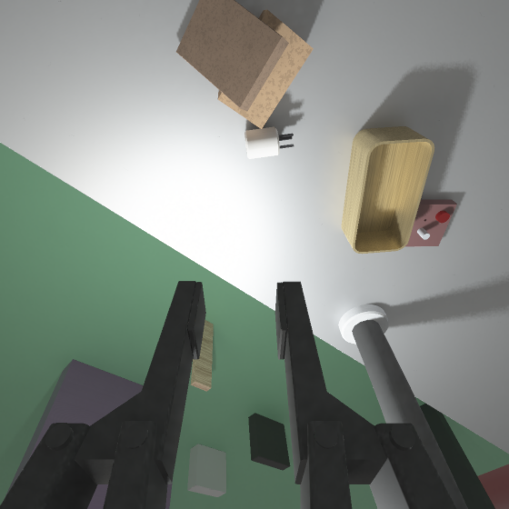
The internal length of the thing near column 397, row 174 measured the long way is 5.9 inches.
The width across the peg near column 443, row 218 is 0.7 inches.
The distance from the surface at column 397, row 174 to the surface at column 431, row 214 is 3.4 inches.
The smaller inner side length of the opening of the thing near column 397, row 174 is 2.9 inches.
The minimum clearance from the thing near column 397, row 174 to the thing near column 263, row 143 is 3.2 inches.
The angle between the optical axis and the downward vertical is 36°.
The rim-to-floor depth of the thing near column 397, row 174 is 2.0 inches.
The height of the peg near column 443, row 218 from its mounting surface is 0.3 inches.
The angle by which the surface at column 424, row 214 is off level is 1°.
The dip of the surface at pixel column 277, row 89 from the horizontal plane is 0°.
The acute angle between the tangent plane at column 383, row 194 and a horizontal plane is 0°.
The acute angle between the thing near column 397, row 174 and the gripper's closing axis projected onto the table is 88°.
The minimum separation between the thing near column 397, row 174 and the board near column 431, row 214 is 0.8 inches.
